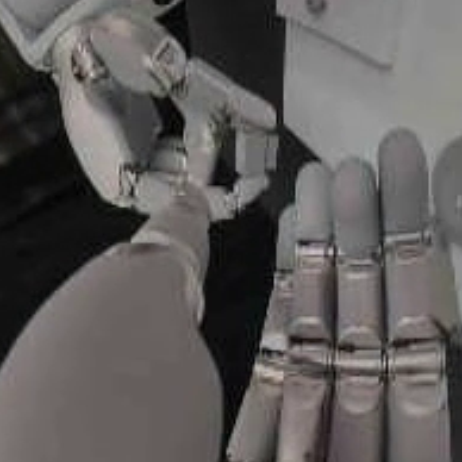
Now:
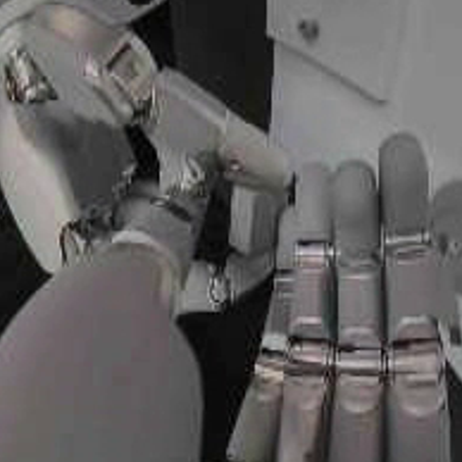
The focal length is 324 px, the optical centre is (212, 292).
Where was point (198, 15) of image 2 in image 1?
[210, 0]
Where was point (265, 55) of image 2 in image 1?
[277, 33]
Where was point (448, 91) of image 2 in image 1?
[448, 52]
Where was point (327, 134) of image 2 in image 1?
[337, 105]
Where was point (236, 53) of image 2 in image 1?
[248, 34]
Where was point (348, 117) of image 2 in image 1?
[356, 86]
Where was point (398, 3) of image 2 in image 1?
out of view
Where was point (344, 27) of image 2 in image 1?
out of view
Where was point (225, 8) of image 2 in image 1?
out of view
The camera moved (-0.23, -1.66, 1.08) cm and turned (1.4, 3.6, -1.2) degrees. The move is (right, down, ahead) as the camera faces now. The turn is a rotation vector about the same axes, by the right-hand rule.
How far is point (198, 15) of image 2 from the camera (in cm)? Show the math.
In image 1: (210, 0)
Lens distortion: too large to triangulate
Estimated depth ≈ 43.5 cm
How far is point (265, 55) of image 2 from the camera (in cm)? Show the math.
In image 1: (277, 33)
Lens distortion: too large to triangulate
Estimated depth ≈ 32.4 cm
